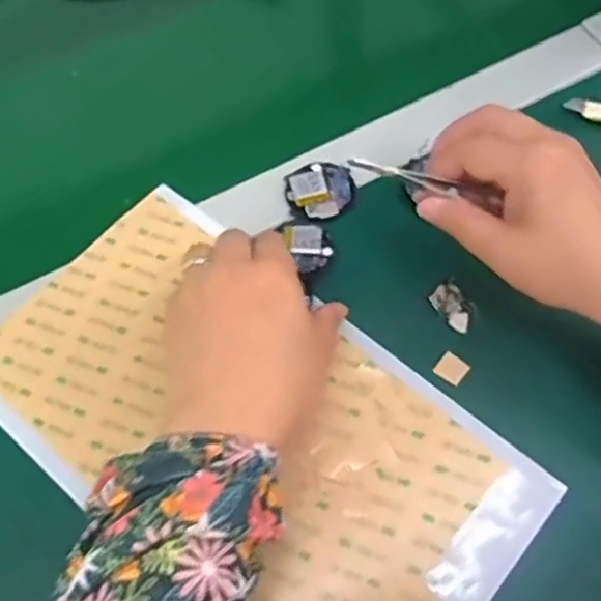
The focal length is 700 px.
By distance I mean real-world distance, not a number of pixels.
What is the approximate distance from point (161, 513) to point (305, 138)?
0.807 meters

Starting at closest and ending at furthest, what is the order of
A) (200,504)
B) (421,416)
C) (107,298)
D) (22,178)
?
1. (200,504)
2. (421,416)
3. (107,298)
4. (22,178)

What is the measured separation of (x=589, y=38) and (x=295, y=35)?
0.473 m

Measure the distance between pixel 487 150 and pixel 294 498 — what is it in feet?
0.656

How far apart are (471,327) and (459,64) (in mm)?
568

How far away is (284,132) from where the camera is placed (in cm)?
99.4

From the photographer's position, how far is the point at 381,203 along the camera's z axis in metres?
0.434

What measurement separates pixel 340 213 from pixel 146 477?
21.6 centimetres

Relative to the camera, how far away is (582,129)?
1.529 feet

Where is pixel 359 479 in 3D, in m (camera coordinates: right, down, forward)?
(0.031, 0.094, 0.366)

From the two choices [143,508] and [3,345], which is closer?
[143,508]

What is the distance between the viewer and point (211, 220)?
442 mm

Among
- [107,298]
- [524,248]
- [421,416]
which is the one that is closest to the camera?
[524,248]

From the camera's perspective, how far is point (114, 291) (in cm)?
42.1

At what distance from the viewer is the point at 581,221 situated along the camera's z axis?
32.1 cm

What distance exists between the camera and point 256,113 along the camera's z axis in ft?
3.121

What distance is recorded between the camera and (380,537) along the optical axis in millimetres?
353

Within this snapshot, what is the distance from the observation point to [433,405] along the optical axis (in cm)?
38.1

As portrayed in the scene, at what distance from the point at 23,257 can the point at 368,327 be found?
2.126ft

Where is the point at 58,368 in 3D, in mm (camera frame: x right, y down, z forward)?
(-139, 39, 402)

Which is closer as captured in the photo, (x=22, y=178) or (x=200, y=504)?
(x=200, y=504)

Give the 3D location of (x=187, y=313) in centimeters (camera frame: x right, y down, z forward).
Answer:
(-5.4, 0.6, 33.3)

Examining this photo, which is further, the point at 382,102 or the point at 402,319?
the point at 382,102
